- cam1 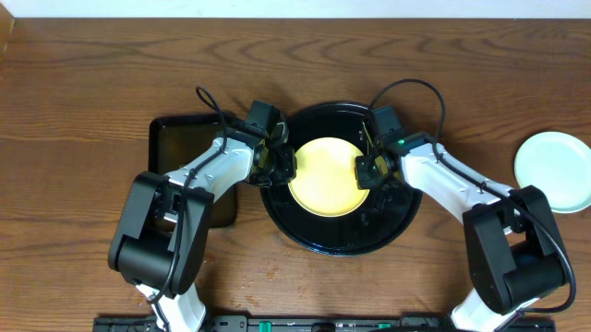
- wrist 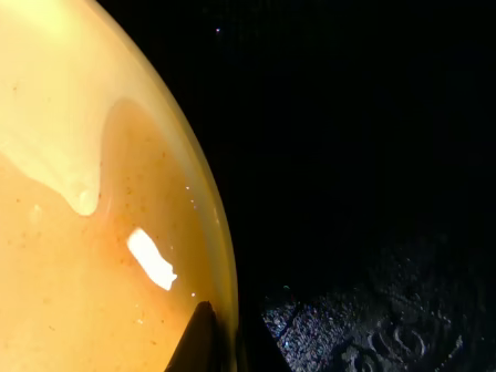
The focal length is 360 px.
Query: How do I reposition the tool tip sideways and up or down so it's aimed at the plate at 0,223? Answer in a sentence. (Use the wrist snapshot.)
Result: The lateral and vertical move bringing the gripper in line with the plate at 0,223 is 6.0 cm left and 2.3 cm up.
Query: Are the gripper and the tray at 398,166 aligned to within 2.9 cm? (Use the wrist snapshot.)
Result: nope
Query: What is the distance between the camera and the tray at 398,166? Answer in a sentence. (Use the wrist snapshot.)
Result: The photo places the tray at 398,166 at a depth of 8.6 cm.
